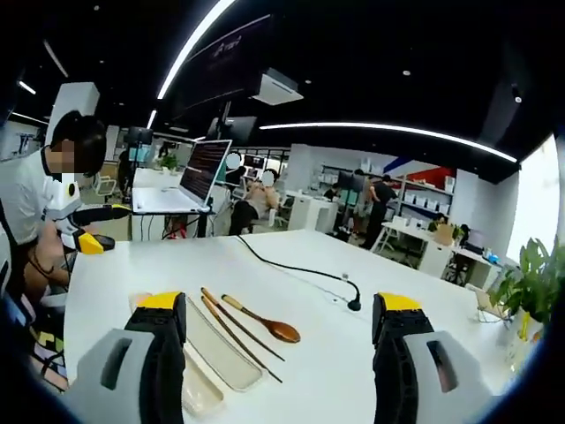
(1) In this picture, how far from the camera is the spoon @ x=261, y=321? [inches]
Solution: 12.1
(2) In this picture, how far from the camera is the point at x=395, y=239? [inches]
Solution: 118.5
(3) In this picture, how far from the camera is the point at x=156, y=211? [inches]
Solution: 17.9
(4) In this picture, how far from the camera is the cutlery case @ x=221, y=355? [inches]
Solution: 8.2
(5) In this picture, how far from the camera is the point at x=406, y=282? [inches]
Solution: 22.6
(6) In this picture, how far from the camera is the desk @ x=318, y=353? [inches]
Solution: 9.7
